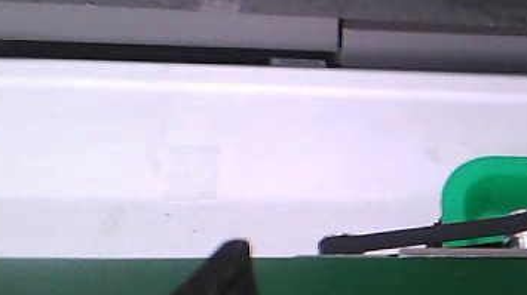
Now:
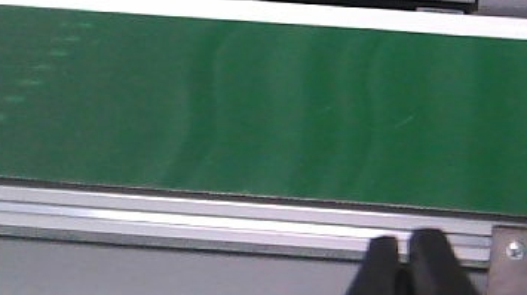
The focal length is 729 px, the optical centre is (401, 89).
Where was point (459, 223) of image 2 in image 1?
out of view
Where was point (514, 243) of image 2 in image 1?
out of view
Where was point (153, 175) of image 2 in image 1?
out of view
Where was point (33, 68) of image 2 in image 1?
out of view
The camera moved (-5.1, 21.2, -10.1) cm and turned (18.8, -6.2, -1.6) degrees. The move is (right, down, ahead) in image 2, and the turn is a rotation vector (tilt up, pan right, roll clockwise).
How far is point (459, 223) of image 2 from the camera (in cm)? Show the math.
Same point in image 1: out of view, so can't triangulate
Depth ≈ 27.3 cm
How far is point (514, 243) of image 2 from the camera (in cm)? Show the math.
Same point in image 1: out of view, so can't triangulate
Depth ≈ 27.4 cm
